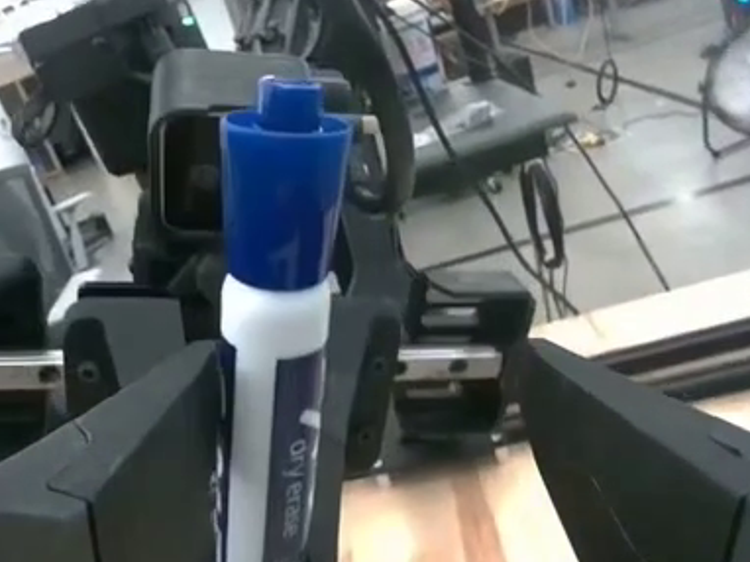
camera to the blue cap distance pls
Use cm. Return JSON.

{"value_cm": 8.7}

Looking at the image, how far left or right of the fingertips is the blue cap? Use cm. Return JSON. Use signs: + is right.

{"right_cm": -1.3}

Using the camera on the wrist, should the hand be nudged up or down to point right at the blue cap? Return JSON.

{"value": "up"}

